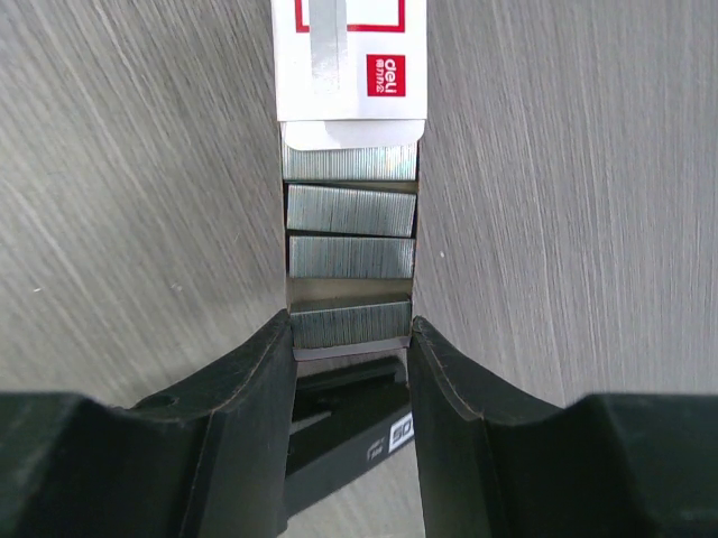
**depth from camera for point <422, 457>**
It's 0.097 metres away.

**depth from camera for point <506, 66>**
It's 0.213 metres away.

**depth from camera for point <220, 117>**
It's 0.168 metres away.

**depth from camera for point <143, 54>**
It's 0.152 metres away.

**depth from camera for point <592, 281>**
It's 0.287 metres away.

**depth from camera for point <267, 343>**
It's 0.110 metres away.

